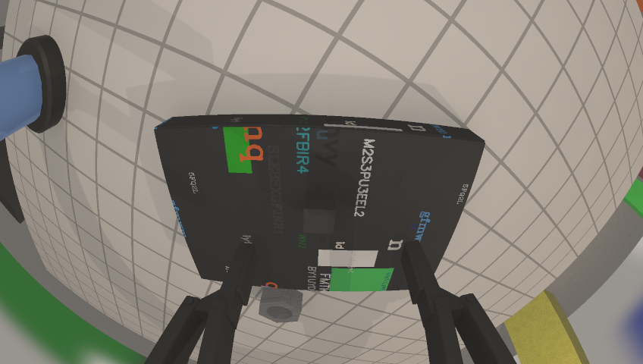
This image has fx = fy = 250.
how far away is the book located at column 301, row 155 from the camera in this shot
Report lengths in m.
0.130
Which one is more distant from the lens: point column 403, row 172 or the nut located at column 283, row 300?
nut located at column 283, row 300
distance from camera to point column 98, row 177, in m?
0.164
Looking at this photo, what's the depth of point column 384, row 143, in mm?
126
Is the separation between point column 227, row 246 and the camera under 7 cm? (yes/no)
No.
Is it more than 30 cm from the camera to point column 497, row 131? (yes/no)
No.
